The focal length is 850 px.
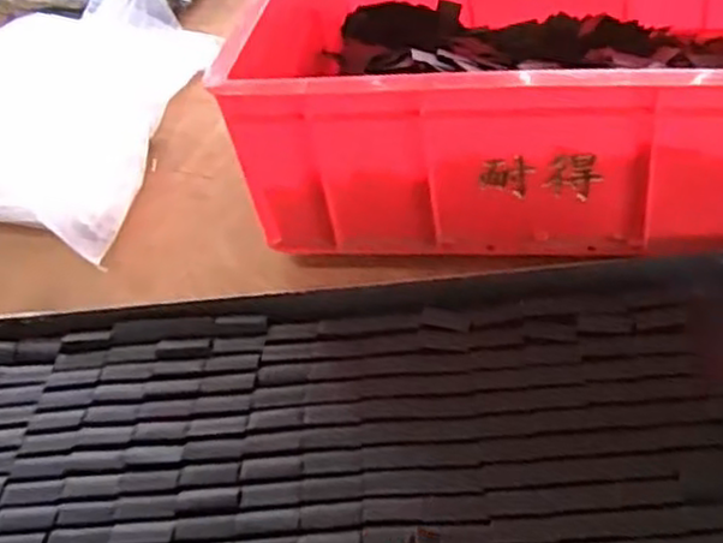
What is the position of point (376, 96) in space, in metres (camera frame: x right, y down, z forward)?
(0.010, -0.104, 0.498)

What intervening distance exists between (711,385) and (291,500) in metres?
0.24

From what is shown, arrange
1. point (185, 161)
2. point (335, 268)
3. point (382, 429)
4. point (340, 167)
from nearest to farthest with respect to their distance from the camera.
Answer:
1. point (382, 429)
2. point (340, 167)
3. point (335, 268)
4. point (185, 161)

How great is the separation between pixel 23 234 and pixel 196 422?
265 millimetres

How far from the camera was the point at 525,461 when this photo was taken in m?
0.47

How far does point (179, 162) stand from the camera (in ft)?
2.37

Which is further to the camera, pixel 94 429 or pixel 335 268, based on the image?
pixel 335 268

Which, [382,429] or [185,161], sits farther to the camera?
[185,161]

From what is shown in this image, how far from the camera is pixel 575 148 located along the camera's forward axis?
19.99 inches

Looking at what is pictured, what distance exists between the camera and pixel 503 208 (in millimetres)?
552

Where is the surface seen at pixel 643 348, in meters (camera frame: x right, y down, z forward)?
(0.167, 0.045, 0.495)

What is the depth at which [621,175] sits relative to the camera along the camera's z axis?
0.51 metres

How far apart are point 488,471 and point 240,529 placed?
0.13 meters

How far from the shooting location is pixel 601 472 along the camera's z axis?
452 millimetres

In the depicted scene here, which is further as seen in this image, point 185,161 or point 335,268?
point 185,161

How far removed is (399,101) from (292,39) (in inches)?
6.69

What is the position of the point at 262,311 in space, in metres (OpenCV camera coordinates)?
(-0.062, 0.024, 0.568)

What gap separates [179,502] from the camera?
0.48 meters

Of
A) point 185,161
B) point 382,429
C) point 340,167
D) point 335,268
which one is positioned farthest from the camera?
point 185,161

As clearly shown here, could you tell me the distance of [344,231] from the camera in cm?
58.2

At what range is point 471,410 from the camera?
49.1 centimetres

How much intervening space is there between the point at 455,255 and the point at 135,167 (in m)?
0.28

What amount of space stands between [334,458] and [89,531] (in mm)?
131
